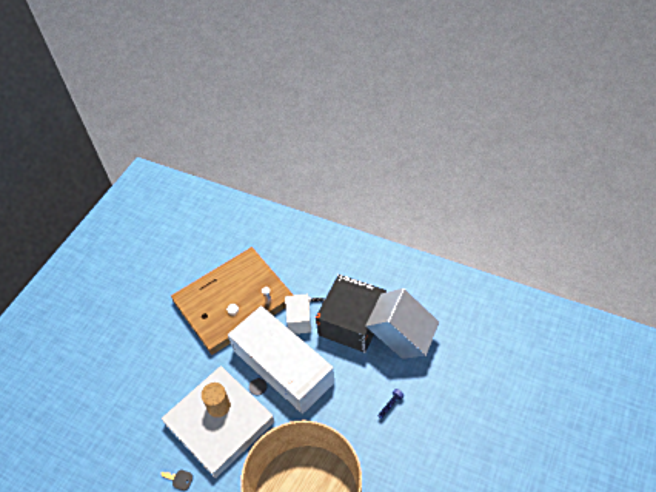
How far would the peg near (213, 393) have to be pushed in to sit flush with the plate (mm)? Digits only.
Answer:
37
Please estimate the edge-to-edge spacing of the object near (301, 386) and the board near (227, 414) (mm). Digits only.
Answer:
31
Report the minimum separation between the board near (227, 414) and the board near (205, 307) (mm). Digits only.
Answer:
33
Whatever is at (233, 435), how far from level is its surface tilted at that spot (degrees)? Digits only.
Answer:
0
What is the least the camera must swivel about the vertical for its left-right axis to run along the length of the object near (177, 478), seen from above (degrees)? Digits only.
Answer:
19
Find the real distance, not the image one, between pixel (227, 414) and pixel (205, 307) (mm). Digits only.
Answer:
172
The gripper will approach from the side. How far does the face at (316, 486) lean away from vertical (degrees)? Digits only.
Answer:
90
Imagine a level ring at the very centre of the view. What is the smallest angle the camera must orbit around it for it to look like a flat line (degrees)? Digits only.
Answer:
52
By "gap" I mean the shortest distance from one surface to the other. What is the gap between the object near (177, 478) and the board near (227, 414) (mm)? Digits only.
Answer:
17
